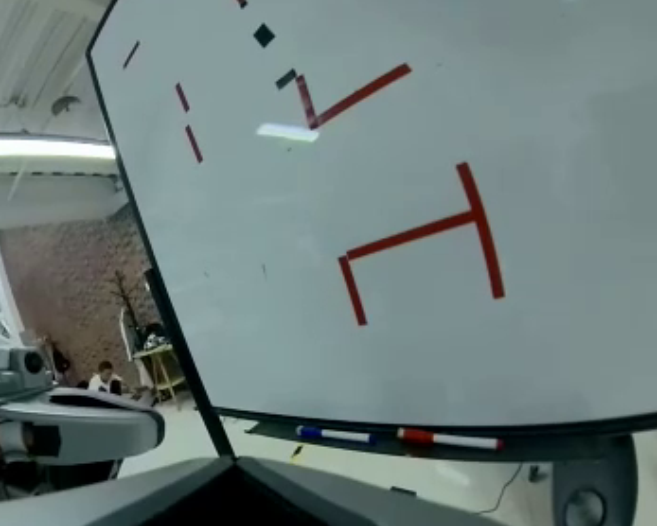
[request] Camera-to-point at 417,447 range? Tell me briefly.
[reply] I'd say 29.5 cm.
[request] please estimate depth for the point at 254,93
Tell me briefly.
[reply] Its depth is about 32.6 cm.
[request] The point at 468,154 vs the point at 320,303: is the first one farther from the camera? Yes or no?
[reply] no
